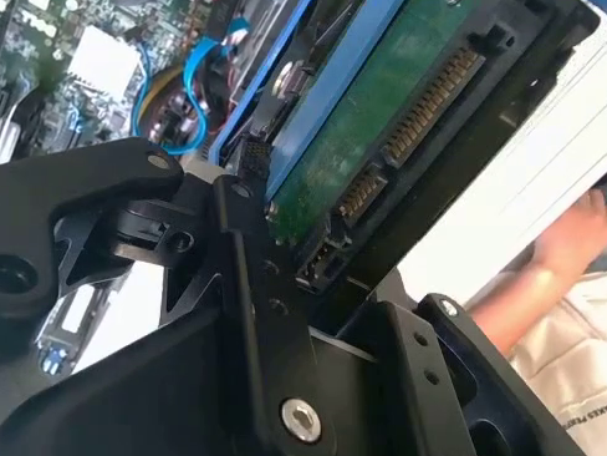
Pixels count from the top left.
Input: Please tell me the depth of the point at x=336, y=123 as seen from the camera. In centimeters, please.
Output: approx. 12.1 cm
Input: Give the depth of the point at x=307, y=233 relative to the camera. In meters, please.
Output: approx. 0.114 m
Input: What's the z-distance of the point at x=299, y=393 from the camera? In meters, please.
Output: approx. 0.069 m
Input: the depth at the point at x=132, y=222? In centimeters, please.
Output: approx. 10.0 cm
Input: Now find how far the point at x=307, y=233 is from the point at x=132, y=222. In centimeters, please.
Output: approx. 3.9 cm
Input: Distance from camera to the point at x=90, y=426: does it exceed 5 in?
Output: no
